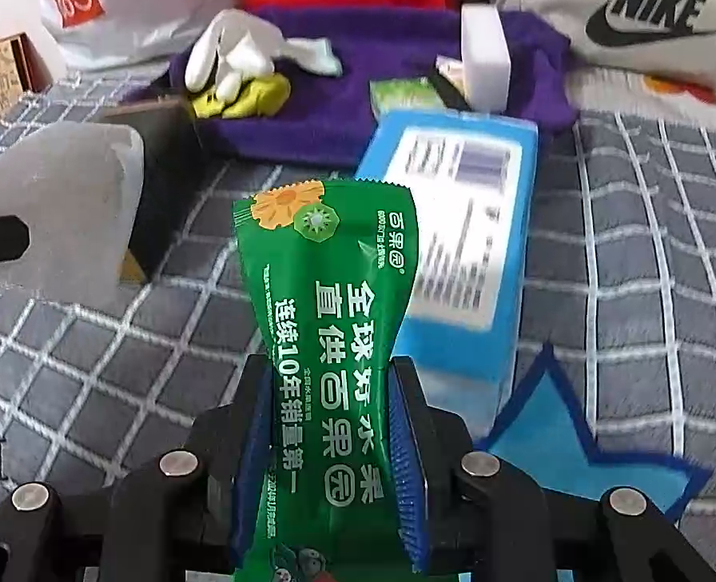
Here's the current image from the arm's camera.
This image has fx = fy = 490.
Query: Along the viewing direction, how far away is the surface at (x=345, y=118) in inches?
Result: About 14.2 inches.
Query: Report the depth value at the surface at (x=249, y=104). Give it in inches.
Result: About 13.4 inches.
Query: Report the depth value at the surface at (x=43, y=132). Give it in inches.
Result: About 7.5 inches.
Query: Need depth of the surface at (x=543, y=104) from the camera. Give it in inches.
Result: About 12.4 inches.
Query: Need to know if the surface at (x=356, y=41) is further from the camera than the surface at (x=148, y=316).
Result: Yes.
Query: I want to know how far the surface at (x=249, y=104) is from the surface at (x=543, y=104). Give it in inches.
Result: About 8.5 inches.
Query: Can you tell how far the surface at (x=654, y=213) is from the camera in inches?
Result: About 10.3 inches.
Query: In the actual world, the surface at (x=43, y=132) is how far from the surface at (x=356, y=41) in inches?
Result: About 13.3 inches.
